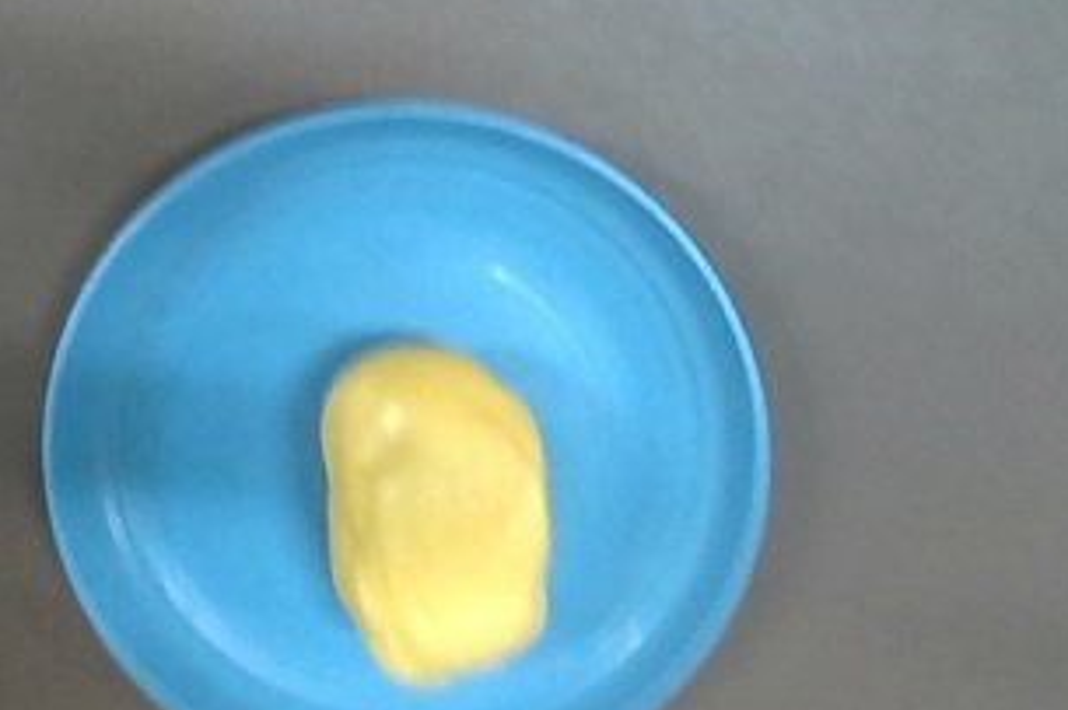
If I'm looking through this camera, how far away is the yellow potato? ~341mm
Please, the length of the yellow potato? ~87mm
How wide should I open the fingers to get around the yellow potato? ~56mm
